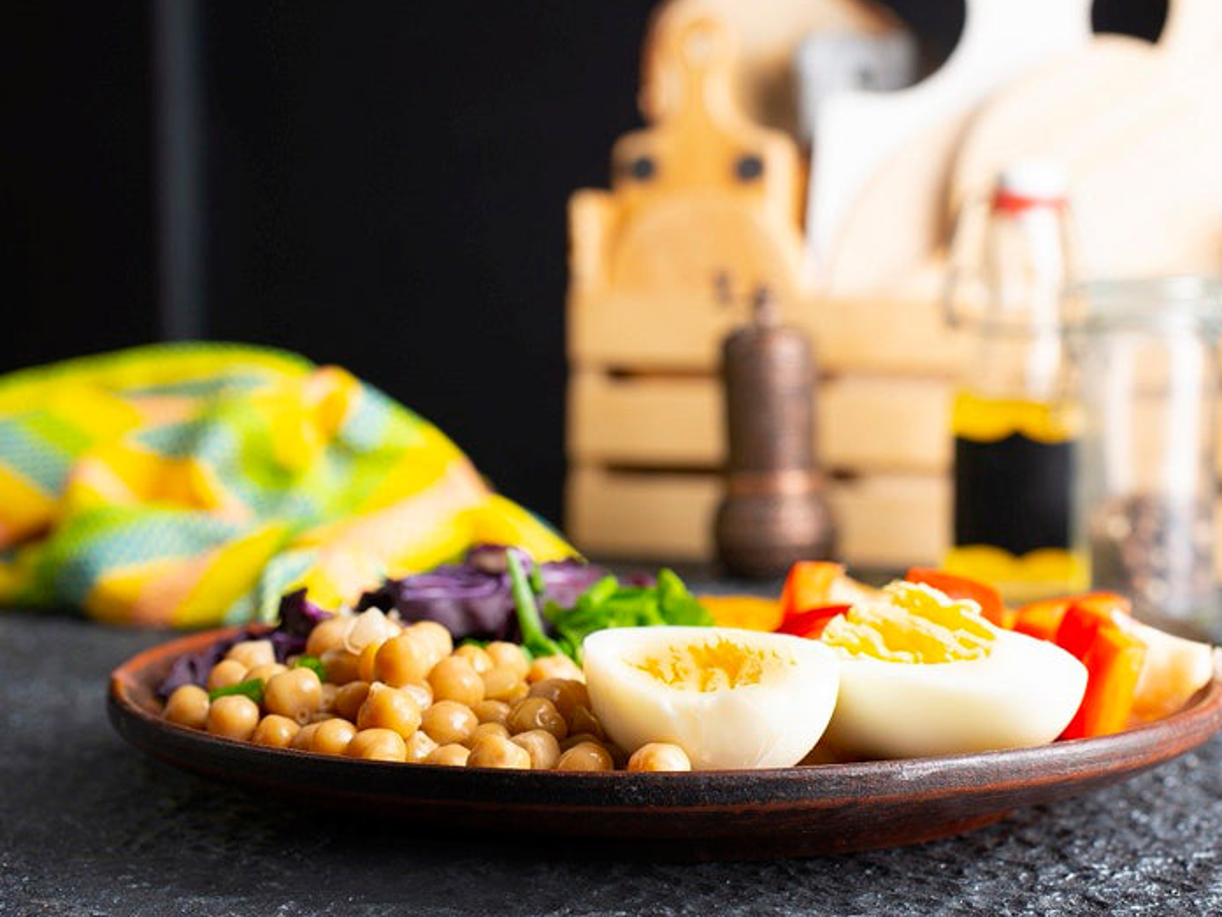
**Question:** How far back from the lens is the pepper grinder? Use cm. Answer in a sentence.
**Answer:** In camera coordinates, the pepper grinder has a depth of 113.2 cm.

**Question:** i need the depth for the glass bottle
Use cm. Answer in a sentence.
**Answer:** The glass bottle sits 109.2 cm from the camera.

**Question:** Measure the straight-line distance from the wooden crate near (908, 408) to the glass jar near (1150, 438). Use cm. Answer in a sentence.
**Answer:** The Euclidean distance from the wooden crate near (908, 408) to the glass jar near (1150, 438) measures 13.1 cm.

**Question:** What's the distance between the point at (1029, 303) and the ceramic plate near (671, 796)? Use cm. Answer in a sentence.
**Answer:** The point at (1029, 303) and the ceramic plate near (671, 796) sit about 48.1 cm from each other.

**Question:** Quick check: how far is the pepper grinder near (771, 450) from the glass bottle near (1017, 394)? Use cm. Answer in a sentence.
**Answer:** The Euclidean distance from the pepper grinder near (771, 450) to the glass bottle near (1017, 394) measures 10.6 cm.

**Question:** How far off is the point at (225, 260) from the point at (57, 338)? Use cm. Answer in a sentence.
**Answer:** Taking depth into account, the point at (57, 338) and the point at (225, 260) are 10.7 cm apart.

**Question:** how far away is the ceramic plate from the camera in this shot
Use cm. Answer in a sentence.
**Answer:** The z-distance from the camera to the ceramic plate is 65.8 cm.

